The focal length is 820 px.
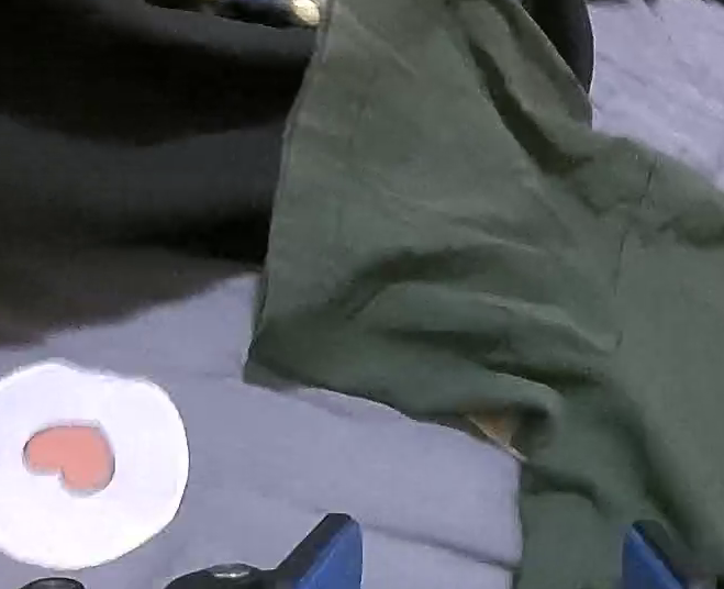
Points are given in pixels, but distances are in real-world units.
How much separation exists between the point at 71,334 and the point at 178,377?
0.038 metres

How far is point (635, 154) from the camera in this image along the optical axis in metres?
0.350

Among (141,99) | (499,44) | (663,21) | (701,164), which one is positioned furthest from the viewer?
(663,21)

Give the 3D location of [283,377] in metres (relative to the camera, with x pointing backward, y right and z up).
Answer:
(-0.265, -0.025, -0.026)

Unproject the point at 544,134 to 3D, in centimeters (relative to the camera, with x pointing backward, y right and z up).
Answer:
(-33.0, 7.4, 6.7)

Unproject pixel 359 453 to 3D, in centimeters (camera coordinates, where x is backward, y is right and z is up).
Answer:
(-25.3, -0.1, -4.9)

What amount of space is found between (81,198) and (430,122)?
13.4 cm

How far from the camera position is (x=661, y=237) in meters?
0.353

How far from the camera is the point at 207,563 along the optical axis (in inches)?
8.35

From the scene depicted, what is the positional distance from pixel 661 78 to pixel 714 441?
342 mm

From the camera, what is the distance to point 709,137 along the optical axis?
50.0 centimetres

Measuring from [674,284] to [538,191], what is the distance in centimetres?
8.4

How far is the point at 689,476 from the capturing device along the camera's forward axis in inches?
9.79

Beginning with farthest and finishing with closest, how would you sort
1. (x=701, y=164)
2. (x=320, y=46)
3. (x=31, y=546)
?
(x=701, y=164) > (x=320, y=46) > (x=31, y=546)

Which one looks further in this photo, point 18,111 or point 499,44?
point 499,44

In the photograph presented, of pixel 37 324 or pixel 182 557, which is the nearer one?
pixel 182 557

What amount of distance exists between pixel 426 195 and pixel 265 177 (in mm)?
57

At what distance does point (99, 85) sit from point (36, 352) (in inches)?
3.24

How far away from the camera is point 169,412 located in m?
0.242

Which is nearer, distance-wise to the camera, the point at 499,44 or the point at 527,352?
the point at 527,352

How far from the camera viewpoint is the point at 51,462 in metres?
0.217

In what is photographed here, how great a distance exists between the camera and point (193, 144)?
26.1 centimetres

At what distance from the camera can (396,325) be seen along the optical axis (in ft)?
0.887
